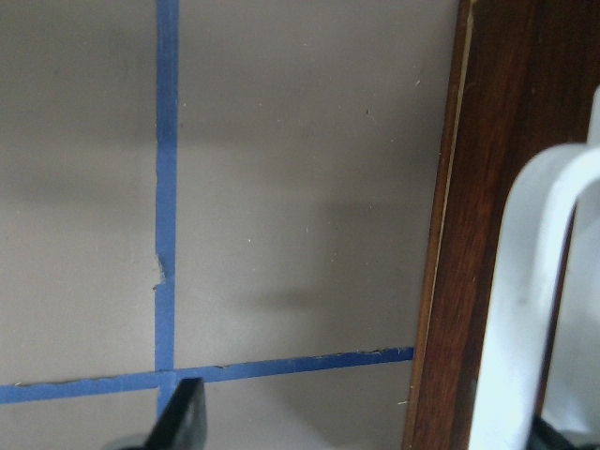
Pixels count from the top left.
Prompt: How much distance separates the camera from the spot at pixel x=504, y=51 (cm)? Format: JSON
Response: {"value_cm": 22.0}

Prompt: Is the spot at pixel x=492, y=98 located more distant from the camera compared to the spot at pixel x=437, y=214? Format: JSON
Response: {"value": false}

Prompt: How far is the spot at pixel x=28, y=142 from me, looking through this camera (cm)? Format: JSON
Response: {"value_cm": 19.6}

